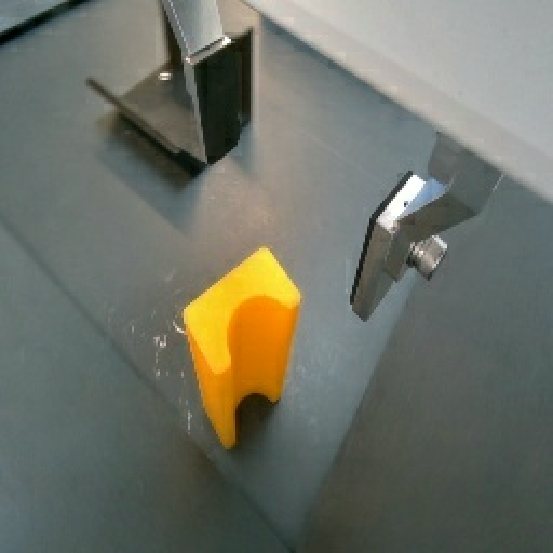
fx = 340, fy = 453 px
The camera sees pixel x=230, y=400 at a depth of 163 millimetres.
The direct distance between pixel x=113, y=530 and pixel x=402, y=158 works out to 341 millimetres.
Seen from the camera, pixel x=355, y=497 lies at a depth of 188 millimetres.
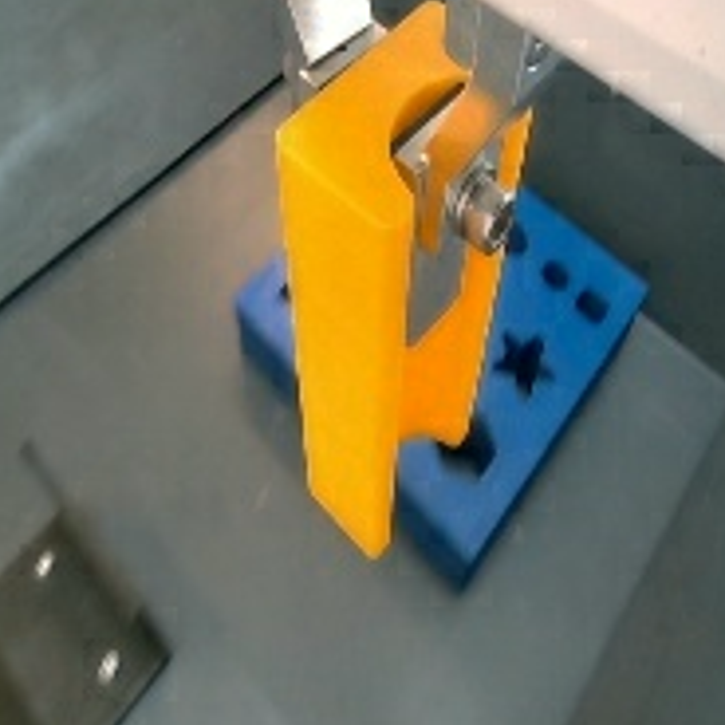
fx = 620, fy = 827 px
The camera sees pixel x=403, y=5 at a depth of 582 millimetres.
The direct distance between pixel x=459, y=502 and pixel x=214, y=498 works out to 180 millimetres.
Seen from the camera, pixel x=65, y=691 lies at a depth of 383 millimetres.
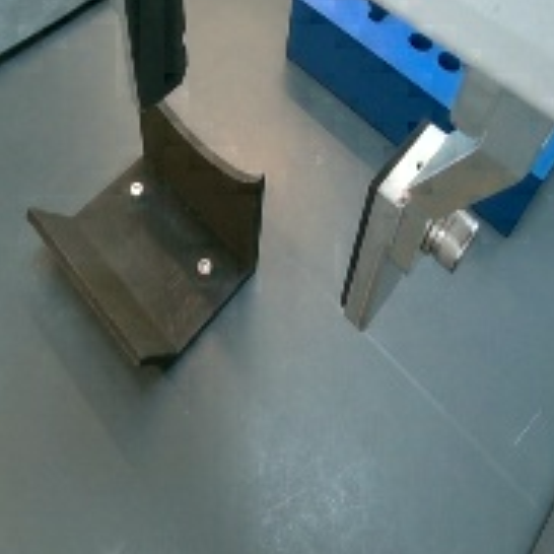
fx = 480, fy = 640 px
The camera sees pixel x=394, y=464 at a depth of 298 millimetres.
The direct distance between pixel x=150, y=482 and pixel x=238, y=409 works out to 63 millimetres.
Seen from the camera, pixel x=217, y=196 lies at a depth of 322 millimetres.
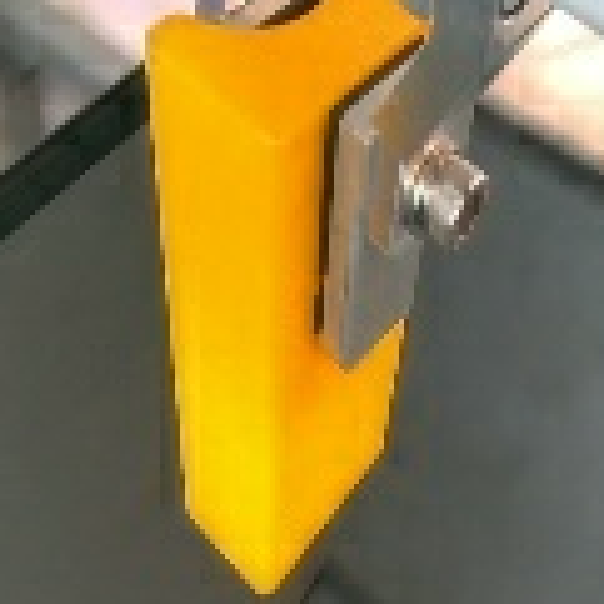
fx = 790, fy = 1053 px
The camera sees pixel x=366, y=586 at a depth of 426 millimetres.
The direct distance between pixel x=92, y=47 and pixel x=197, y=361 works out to 678 millimetres.
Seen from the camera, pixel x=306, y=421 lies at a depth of 157 millimetres.
